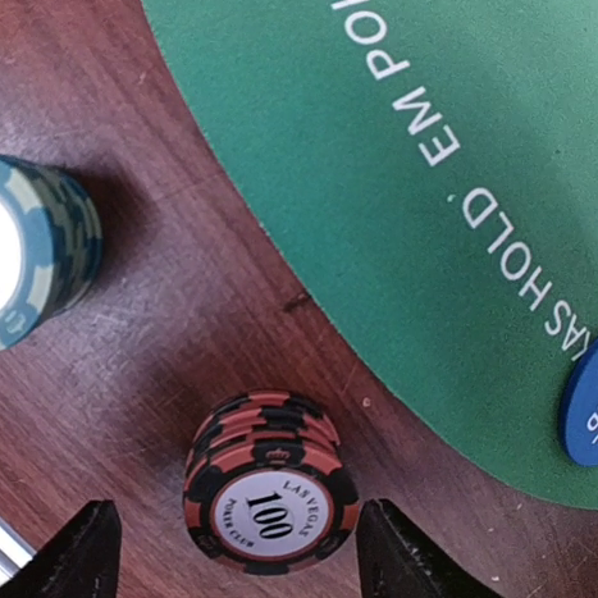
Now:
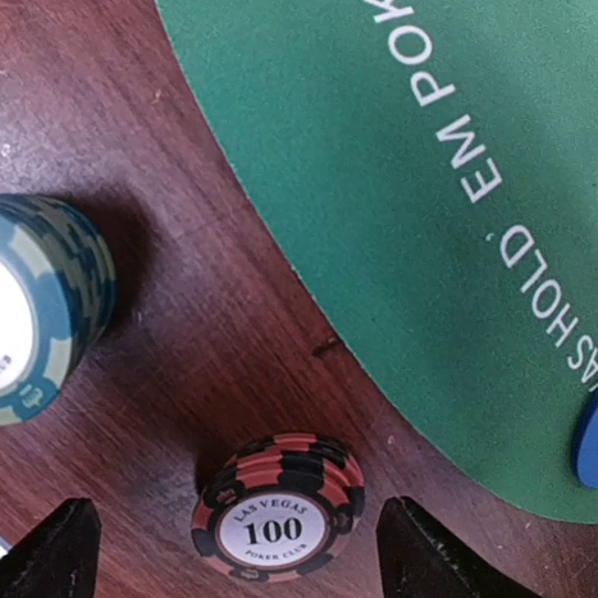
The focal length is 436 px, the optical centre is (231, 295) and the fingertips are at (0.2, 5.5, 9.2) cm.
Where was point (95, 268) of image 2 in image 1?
[82, 222]
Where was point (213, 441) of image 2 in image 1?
[190, 397]
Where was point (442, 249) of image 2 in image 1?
[403, 208]
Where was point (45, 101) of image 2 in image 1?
[46, 85]
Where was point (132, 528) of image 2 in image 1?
[119, 497]
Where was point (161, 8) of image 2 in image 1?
[146, 4]
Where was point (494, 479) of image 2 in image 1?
[478, 450]
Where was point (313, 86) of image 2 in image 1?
[277, 65]
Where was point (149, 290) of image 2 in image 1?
[131, 248]
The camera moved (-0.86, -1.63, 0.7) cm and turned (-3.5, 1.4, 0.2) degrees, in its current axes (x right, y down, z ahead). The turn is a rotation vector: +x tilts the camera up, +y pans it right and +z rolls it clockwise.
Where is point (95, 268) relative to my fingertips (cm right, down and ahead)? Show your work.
Same point in image 1: (82, 222)
Lens distortion: small
Corrected for the turn = (82, 222) rotated by (3.5, -1.4, -0.2) degrees = (68, 194)
Disparity in y = 194 - 268 = -74 px
Pixels from centre = 194 - 295 = -101 px
Depth = (focal length × move down - pixels from centre × move ahead) / disparity = (436 × (-1.63) - (-101) × 0.7) / (-74) = (-710.68 - (-70.7)) / (-74) = -639.98 / (-74) = 8.6 cm
Right of the camera = (x - centre x) × depth / focal length = (95 - 231) × 8.6 / 436 = -2.7 cm
Down from the camera = (y - centre y) × depth / focal length = (268 - 295) × 8.6 / 436 = -0.5 cm
From the fingertips = (right, down, depth) - fingertips = (-2.7, -0.5, 8.6) - (0.2, 5.5, 9.2) = (-2.9, -6.0, -0.6) cm
Would the fingertips close on that exact spot? no
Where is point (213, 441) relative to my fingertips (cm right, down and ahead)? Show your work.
Same point in image 1: (190, 397)
Lens distortion: small
Corrected for the turn = (190, 397) rotated by (3.5, -1.4, -0.2) degrees = (180, 370)
Disparity in y = 370 - 441 = -71 px
Pixels from centre = 370 - 295 = 75 px
Depth = (focal length × move down - pixels from centre × move ahead) / disparity = (436 × (-1.63) - 75 × 0.7) / (-71) = (-710.68 - 52.5) / (-71) = -763.18 / (-71) = 10.7 cm
Right of the camera ≈ -0.5 cm
Down from the camera ≈ 3.8 cm
From the fingertips = (right, down, depth) - fingertips = (-0.5, 3.8, 10.7) - (0.2, 5.5, 9.2) = (-0.7, -1.7, 1.5) cm
Would the fingertips close on that exact spot? no
